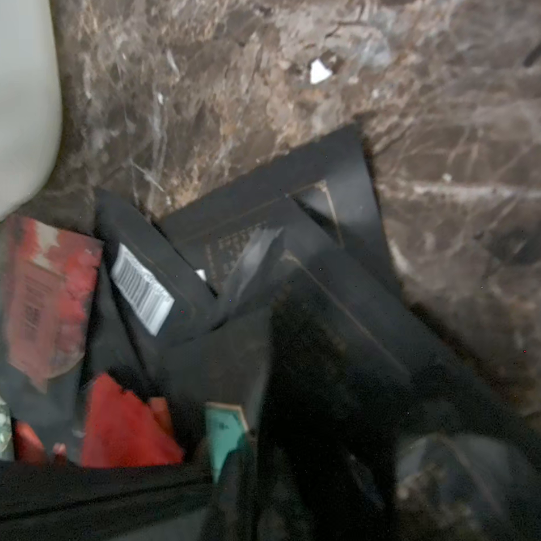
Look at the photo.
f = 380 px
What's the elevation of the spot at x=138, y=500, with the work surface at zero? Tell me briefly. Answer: Measured up from the work surface, the spot at x=138, y=500 is at 3cm.
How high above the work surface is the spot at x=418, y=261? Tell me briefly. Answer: The spot at x=418, y=261 is 0cm above the work surface.
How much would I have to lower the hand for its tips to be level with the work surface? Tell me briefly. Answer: The fingertips are 2cm off the work surface.
